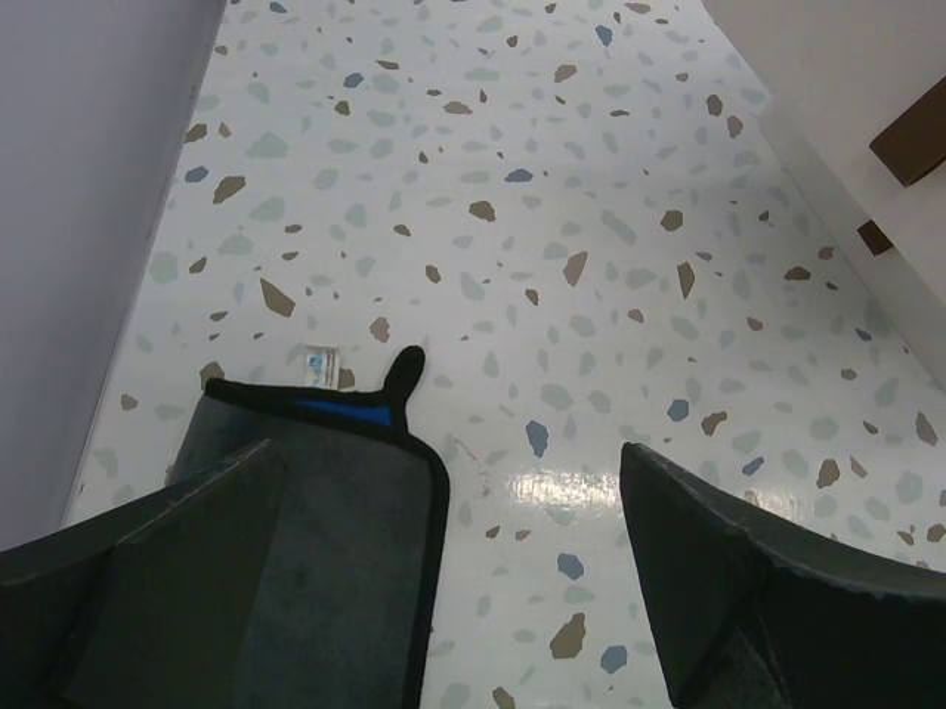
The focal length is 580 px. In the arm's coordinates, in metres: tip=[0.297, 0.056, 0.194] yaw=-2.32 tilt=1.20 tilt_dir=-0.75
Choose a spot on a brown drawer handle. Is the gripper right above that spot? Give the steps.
Brown drawer handle: pixel (911, 144)
Where the gripper would land: (454, 520)
Gap right in the picture ≈ 0.155 m
Gap up in the picture ≈ 0.108 m
Picture right, in the arm's axes = (cos(yaw), sin(yaw)) = (cos(-2.32), sin(-2.32)) = (-0.681, -0.732)
Picture up, in the arm's axes = (-sin(yaw), cos(yaw)) = (0.732, -0.681)
Move = gap right × picture right + gap up × picture up = 0.155 × (-0.681, -0.732) + 0.108 × (0.732, -0.681) = (-0.026, -0.187) m
Target = tip + move = (0.297, 0.056) + (-0.026, -0.187) = (0.271, -0.131) m
Distance to move = √((-0.026)² + (-0.187)²) = 0.189 m
Lined up (within 0.02 m)? 0.189 ≥ 0.02, so no
